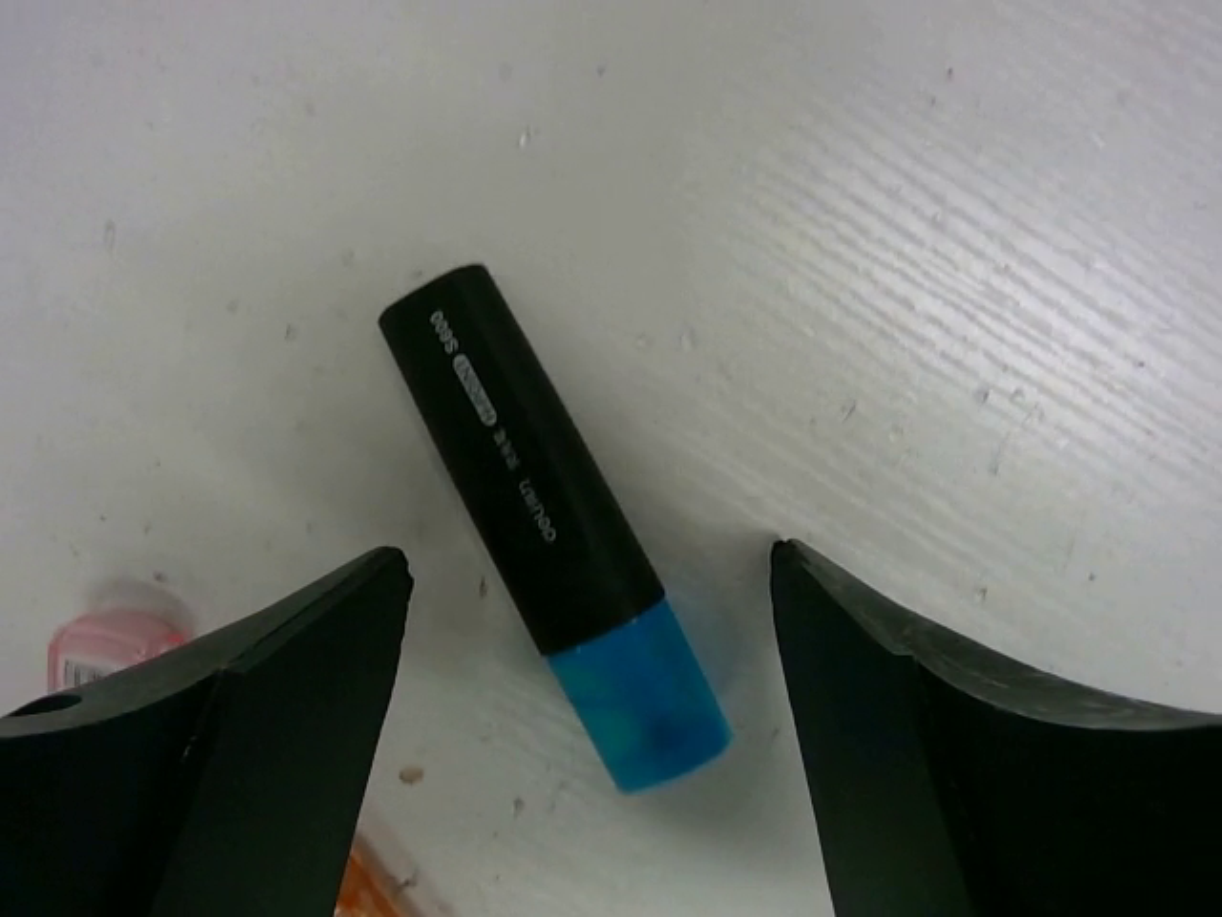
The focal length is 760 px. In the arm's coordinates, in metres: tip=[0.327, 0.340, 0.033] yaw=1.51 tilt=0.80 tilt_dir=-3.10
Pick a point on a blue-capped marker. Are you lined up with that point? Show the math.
Blue-capped marker: pixel (550, 530)
Going straight down, the gripper lands at: (588, 561)
Gap right in the image ~ -0.004 m
Gap up in the image ~ 0.008 m
Image right, in the arm's axes = (cos(yaw), sin(yaw)) = (cos(1.51), sin(1.51)) = (0.061, 0.998)
Image up, in the arm's axes = (-sin(yaw), cos(yaw)) = (-0.998, 0.061)
Move = gap right * image right + gap up * image up = -0.004 * (0.061, 0.998) + 0.008 * (-0.998, 0.061) = (-0.008, -0.004) m
New position = tip + move = (0.327, 0.340) + (-0.008, -0.004) = (0.319, 0.336) m
Length of the move = sqrt((-0.008)**2 + (-0.004)**2) = 0.009 m
Lined up (within 0.02 m)? 0.009 < 0.02, so yes
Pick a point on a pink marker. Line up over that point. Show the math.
Pink marker: pixel (121, 637)
Going straight down, the gripper lands at: (588, 561)
Gap right in the image ~ -0.098 m
Gap up in the image ~ -0.017 m
Image right, in the arm's axes = (cos(yaw), sin(yaw)) = (cos(1.51), sin(1.51)) = (0.061, 0.998)
Image up, in the arm's axes = (-sin(yaw), cos(yaw)) = (-0.998, 0.061)
Move = gap right * image right + gap up * image up = -0.098 * (0.061, 0.998) + (-0.017) * (-0.998, 0.061) = (0.011, -0.099) m
New position = tip + move = (0.327, 0.340) + (0.011, -0.099) = (0.338, 0.241) m
Length of the move = sqrt(0.011**2 + (-0.099)**2) = 0.100 m
Already lined up (within 0.02 m)? 0.100 >= 0.02, so no
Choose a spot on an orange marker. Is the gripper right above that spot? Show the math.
Orange marker: pixel (377, 885)
Going straight down, the gripper lands at: (588, 561)
Gap right in the image ~ -0.049 m
Gap up in the image ~ -0.075 m
Image right, in the arm's axes = (cos(yaw), sin(yaw)) = (cos(1.51), sin(1.51)) = (0.061, 0.998)
Image up, in the arm's axes = (-sin(yaw), cos(yaw)) = (-0.998, 0.061)
Move = gap right * image right + gap up * image up = -0.049 * (0.061, 0.998) + (-0.075) * (-0.998, 0.061) = (0.072, -0.053) m
New position = tip + move = (0.327, 0.340) + (0.072, -0.053) = (0.399, 0.287) m
Length of the move = sqrt(0.072**2 + (-0.053)**2) = 0.089 m
Lined up (within 0.02 m)? 0.089 >= 0.02, so no
